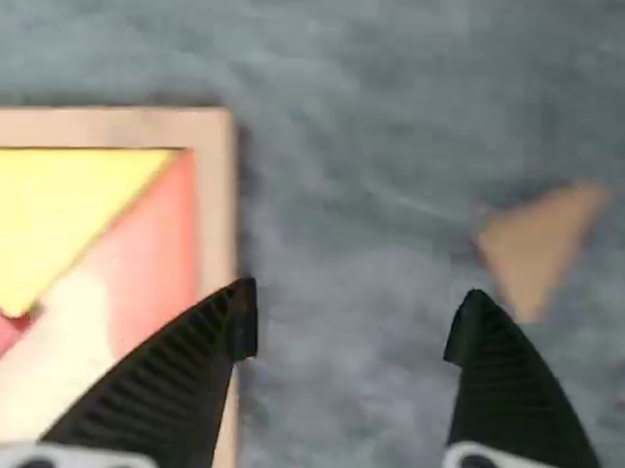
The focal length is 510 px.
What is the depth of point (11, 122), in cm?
13.2
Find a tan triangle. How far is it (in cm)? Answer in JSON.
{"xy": [537, 241], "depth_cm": 14.3}
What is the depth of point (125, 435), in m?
0.080
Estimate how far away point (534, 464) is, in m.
0.075
